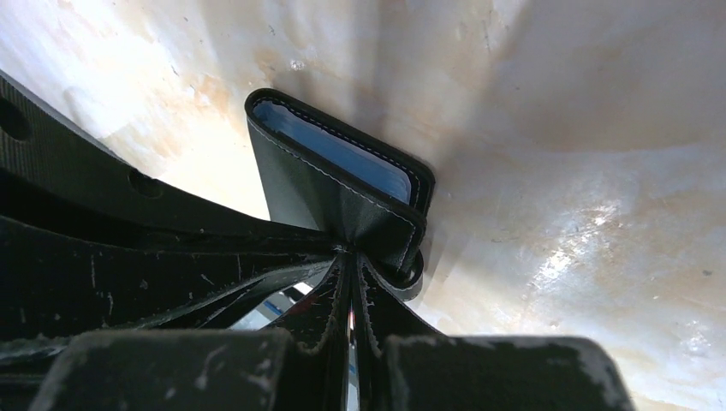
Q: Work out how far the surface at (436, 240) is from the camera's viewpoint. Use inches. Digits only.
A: 5.5
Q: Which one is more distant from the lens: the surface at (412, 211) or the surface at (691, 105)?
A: surface at (412, 211)
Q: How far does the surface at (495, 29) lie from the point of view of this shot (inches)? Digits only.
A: 3.0
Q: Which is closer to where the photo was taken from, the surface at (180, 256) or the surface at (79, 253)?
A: surface at (79, 253)
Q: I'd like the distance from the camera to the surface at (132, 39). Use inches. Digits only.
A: 7.0
